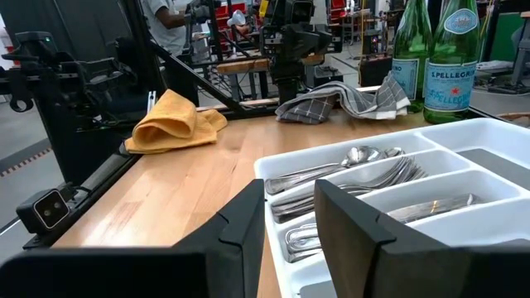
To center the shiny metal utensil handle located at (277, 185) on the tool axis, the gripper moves 7 mm to the right and 135 mm down.
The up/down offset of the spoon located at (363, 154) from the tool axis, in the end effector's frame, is 92 mm down.
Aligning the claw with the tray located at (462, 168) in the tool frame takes 241 mm to the right and 86 mm down.
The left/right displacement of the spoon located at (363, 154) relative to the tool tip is 136 mm to the right.
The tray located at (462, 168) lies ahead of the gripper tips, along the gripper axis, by 215 mm.
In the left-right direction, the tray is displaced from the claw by 241 mm to the right.
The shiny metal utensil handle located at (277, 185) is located 297 mm from the end effector's fingertips.
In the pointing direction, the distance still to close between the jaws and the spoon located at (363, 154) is 280 mm.
